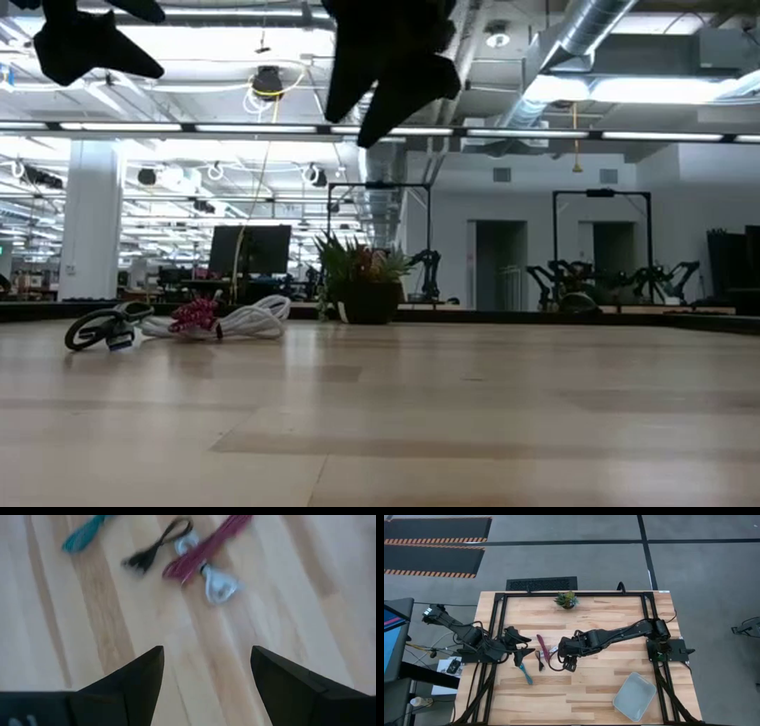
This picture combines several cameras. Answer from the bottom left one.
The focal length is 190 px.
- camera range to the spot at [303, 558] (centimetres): 26.7
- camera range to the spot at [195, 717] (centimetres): 24.4
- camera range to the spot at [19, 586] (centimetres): 27.9
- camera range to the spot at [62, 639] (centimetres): 26.5
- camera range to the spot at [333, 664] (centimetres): 24.6
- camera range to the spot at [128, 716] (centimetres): 6.1
